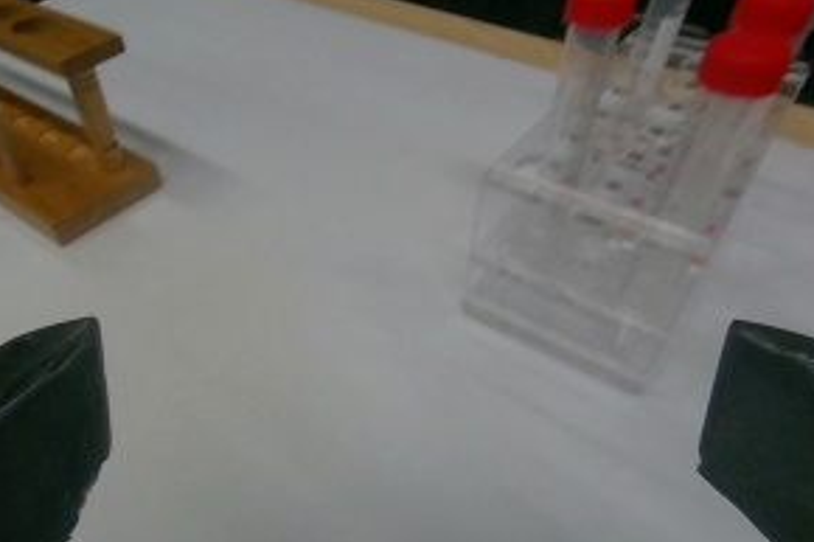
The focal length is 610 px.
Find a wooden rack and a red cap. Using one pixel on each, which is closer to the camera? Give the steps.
Wooden rack: at (51, 167), depth ≈ 33.5 cm
Red cap: at (602, 15), depth ≈ 19.5 cm
Compare the depths: 19.5 < 33.5
Answer: red cap
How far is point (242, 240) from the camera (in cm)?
31.1
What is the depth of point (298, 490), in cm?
21.3
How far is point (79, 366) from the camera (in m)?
0.077
